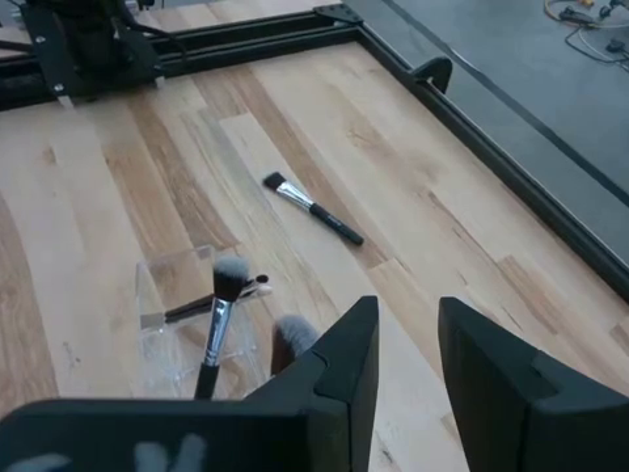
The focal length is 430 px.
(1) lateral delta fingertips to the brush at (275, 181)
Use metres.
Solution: left 0.110m
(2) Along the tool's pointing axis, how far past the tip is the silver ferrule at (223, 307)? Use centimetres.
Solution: 13.2cm
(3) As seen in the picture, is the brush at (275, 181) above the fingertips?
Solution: yep
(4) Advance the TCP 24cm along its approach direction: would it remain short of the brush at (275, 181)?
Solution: yep
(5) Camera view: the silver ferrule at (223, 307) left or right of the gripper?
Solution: left
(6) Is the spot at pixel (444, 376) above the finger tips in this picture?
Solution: nope
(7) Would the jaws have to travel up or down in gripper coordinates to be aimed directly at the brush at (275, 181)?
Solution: down
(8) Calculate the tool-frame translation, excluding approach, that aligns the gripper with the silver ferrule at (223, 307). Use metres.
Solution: left 0.099m, down 0.075m
